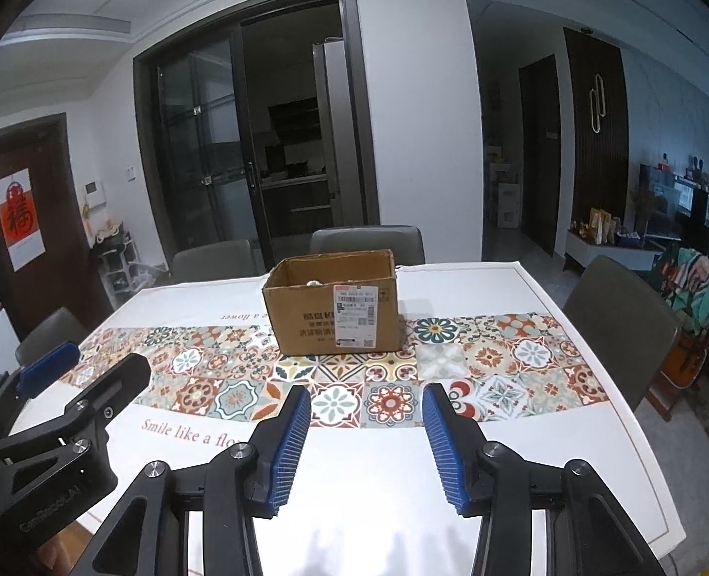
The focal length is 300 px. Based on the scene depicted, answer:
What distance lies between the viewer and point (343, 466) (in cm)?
35.2

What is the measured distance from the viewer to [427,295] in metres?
0.732

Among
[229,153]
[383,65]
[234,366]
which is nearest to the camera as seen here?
[234,366]

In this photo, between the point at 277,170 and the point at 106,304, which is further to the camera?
the point at 277,170

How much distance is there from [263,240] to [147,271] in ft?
3.020

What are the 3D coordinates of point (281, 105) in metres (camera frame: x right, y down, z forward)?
(-0.920, -2.281, 3.237)

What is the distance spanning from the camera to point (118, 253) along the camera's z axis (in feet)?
5.630

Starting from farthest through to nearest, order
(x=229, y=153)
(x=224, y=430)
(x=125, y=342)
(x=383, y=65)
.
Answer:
1. (x=229, y=153)
2. (x=383, y=65)
3. (x=125, y=342)
4. (x=224, y=430)

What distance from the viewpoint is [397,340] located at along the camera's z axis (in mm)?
540

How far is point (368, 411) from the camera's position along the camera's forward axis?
43.4 cm

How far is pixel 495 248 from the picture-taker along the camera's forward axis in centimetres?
292.7

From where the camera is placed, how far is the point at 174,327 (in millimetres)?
741

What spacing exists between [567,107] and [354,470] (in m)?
2.954

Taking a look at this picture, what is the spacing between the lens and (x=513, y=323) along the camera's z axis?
1.902ft

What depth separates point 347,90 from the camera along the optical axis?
4.851 ft

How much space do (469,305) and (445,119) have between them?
3.838 ft

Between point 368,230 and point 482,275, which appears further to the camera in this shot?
point 368,230

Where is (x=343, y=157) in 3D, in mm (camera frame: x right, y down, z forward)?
(-69, -776, 1699)

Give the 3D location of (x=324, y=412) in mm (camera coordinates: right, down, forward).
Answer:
(-48, 191, 443)

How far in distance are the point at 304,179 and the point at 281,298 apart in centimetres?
324.1

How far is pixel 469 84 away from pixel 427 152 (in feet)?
1.527

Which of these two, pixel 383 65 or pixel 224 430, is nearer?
pixel 224 430

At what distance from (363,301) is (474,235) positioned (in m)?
1.348
